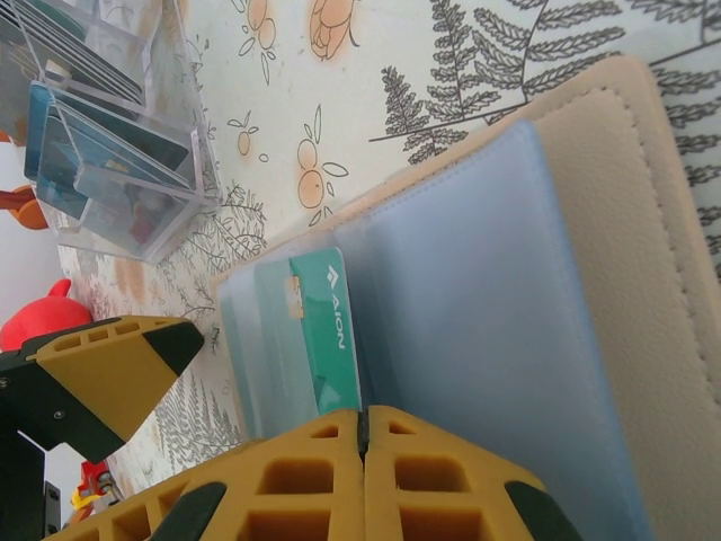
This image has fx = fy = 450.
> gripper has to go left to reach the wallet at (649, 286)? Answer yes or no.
No
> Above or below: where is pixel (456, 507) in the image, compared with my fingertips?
Below
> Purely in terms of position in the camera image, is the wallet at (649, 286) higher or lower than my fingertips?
Higher
